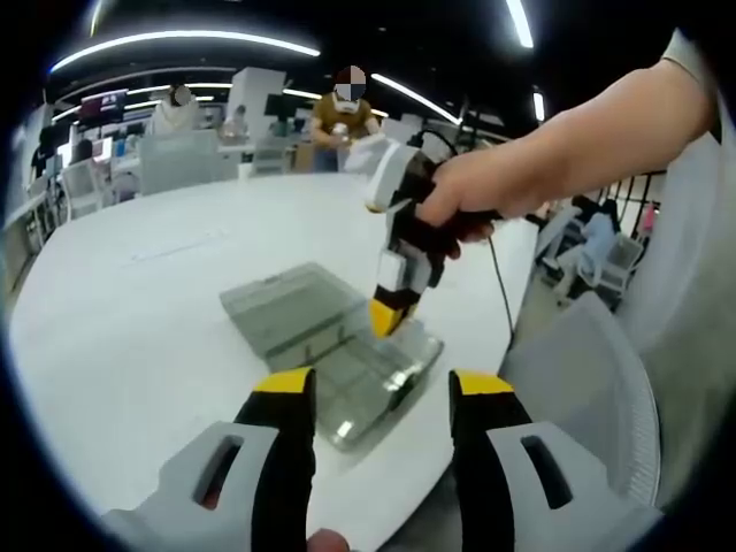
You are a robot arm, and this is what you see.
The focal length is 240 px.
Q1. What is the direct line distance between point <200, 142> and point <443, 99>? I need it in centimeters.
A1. 463.4

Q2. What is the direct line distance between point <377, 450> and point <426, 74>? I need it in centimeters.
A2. 533.2

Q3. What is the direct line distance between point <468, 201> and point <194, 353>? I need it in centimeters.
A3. 33.2

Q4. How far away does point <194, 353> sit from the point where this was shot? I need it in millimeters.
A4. 219

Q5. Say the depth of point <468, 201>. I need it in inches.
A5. 7.0

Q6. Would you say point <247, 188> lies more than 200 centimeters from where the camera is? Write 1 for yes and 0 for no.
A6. 0

